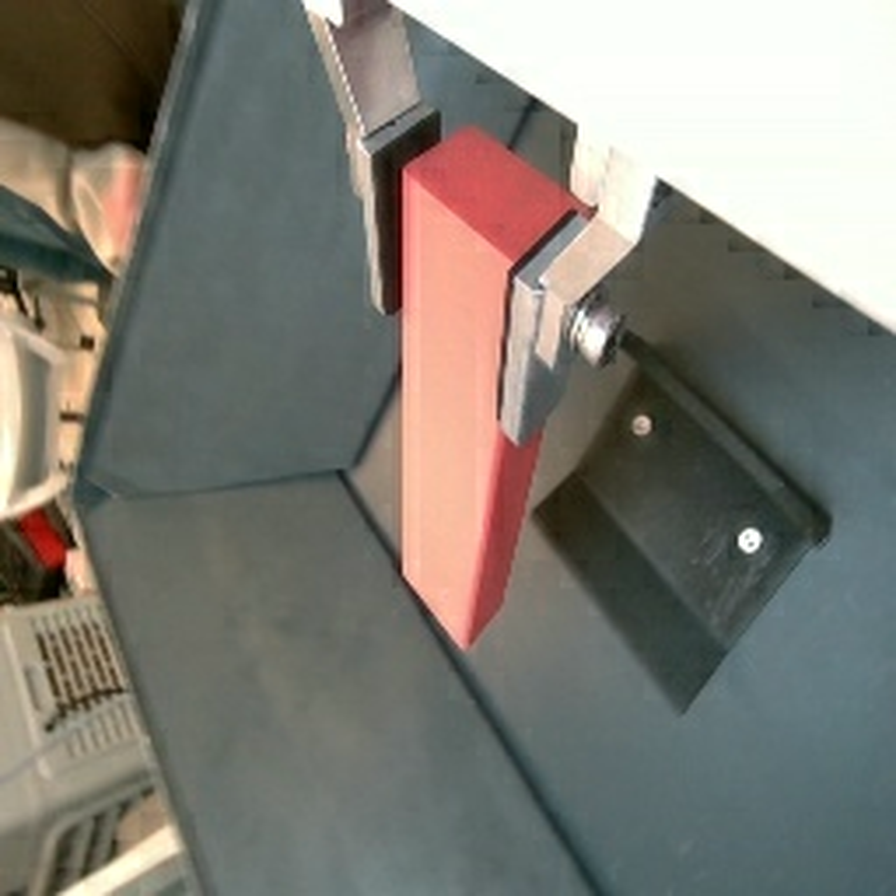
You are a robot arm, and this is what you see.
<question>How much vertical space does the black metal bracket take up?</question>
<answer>2.6 inches</answer>
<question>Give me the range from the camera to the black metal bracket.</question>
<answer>12.7 inches</answer>
